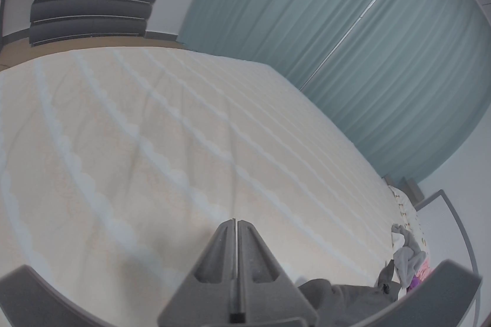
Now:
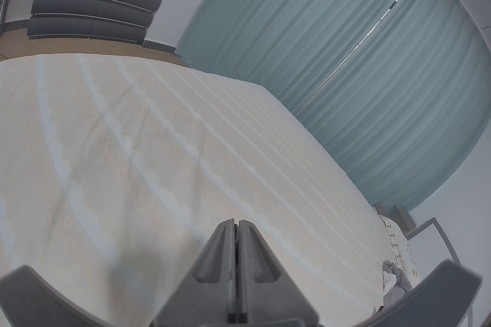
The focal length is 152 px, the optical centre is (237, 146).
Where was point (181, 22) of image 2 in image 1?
[180, 10]
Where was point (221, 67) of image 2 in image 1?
[225, 49]
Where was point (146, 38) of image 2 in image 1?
[147, 30]
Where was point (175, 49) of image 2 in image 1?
[177, 37]
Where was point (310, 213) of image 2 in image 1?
[320, 168]
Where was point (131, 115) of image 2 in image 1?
[172, 92]
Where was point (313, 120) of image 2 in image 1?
[320, 94]
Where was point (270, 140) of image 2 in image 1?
[281, 110]
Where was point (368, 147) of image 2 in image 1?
[376, 118]
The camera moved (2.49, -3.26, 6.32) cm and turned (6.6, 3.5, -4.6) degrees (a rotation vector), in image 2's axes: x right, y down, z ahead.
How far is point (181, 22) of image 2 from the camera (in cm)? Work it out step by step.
In image 1: (180, 10)
Lens distortion: too large to triangulate
Estimated depth ≈ 142.2 cm
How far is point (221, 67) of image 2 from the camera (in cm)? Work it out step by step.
In image 1: (225, 49)
Lens distortion: too large to triangulate
Estimated depth ≈ 151.4 cm
